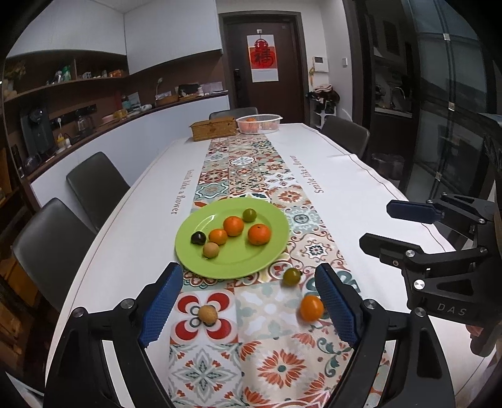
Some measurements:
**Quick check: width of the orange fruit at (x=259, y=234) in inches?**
1.6 inches.

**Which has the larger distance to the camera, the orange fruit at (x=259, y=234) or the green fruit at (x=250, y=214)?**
The green fruit.

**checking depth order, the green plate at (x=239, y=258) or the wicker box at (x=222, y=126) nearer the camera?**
The green plate.

